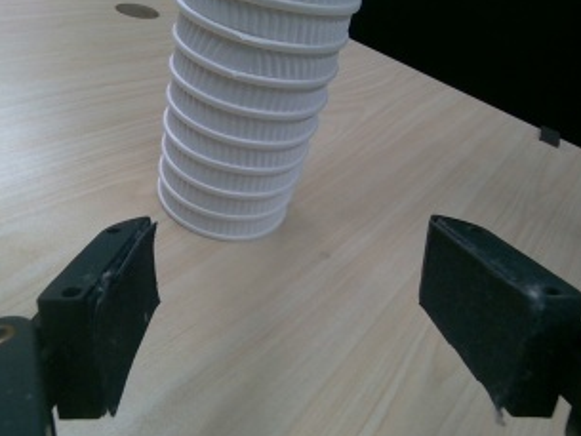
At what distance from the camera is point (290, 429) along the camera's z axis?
0.159 m

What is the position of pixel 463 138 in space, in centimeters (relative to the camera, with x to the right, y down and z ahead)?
(17.2, -8.0, 43.0)

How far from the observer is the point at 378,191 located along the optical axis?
0.306 meters

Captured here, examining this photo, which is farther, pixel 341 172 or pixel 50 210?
pixel 341 172

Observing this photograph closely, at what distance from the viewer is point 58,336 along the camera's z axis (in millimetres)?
65

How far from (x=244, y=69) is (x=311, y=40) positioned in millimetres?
28

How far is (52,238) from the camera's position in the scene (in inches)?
7.49

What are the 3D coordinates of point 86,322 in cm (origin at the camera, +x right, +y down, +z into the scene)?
(-3.4, 1.7, 6.5)

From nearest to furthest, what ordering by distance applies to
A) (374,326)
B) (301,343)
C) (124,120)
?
(301,343)
(374,326)
(124,120)

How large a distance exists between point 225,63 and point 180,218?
3.54 inches

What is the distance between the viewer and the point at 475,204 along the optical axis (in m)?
0.331

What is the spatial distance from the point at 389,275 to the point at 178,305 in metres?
0.121

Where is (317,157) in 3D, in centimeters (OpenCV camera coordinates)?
(1.9, -4.6, 31.8)

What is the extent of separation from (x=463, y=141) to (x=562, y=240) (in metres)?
0.136

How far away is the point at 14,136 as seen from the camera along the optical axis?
0.236 metres

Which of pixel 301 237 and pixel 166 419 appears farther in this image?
pixel 301 237

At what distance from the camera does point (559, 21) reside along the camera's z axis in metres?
0.535

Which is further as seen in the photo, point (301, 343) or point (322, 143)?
point (322, 143)

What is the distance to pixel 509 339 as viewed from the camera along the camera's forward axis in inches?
3.01

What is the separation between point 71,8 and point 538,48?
22.06 inches

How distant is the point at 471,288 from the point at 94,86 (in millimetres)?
309

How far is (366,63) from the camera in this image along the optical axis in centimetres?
52.6

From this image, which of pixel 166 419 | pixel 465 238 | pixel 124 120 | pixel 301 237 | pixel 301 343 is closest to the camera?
pixel 465 238
